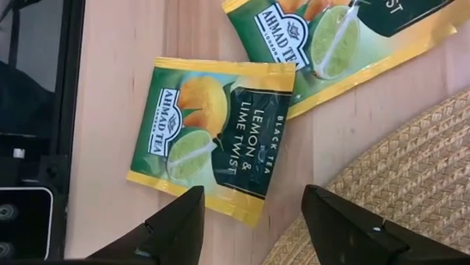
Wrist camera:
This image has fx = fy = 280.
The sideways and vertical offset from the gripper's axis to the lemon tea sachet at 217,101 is 1.8 centimetres left and 3.4 centimetres up.
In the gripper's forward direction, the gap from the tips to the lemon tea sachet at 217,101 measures 2.9 centimetres.
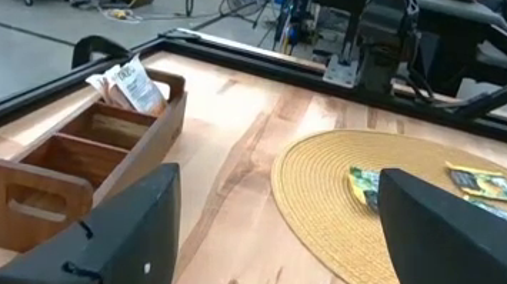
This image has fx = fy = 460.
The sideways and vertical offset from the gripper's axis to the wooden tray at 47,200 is 15.9 centimetres left and 13.1 centimetres down.
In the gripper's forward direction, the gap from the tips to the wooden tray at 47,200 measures 20.5 centimetres.
